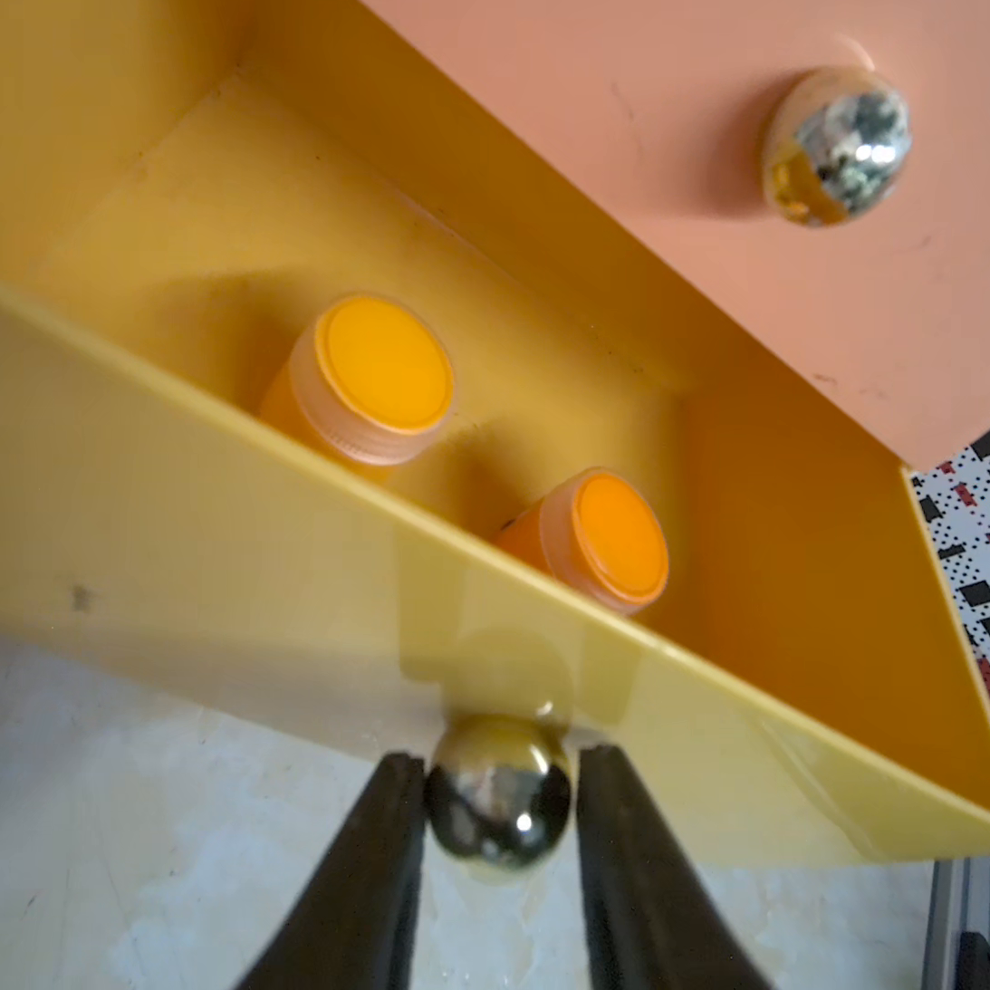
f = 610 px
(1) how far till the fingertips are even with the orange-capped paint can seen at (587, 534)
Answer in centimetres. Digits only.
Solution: 5
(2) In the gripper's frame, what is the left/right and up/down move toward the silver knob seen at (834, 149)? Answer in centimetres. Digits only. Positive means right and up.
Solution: 5, 8
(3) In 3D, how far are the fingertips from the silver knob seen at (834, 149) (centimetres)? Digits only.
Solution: 11
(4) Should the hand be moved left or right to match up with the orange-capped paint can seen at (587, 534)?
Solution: right
